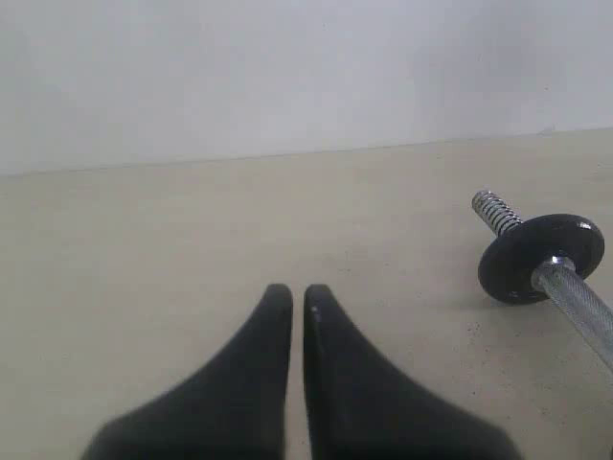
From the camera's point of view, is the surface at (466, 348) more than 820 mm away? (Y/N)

N

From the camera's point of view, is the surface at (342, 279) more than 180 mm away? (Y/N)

Y

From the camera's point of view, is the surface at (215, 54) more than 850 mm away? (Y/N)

N

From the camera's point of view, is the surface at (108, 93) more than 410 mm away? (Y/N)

Y

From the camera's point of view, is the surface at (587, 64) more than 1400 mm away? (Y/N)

N

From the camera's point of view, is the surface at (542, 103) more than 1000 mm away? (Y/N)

N

